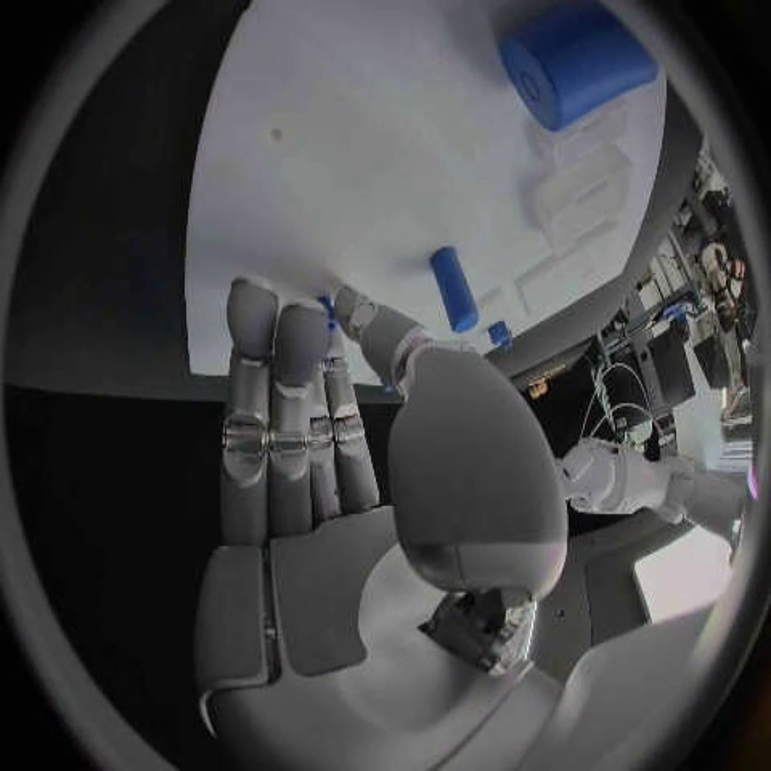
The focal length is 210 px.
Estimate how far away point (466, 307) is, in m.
0.098
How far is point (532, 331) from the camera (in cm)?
30.8
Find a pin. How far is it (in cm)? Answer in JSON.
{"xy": [455, 289], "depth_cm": 10.1}
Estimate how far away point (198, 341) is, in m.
0.123
